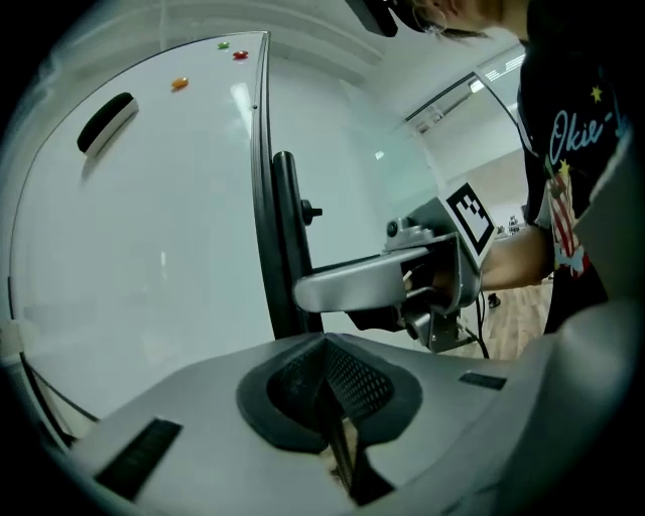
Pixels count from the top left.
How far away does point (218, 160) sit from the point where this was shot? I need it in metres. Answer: 0.590 metres
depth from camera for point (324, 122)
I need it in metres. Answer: 0.969 metres
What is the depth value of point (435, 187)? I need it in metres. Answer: 1.002 metres
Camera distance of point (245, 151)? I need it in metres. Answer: 0.667 metres
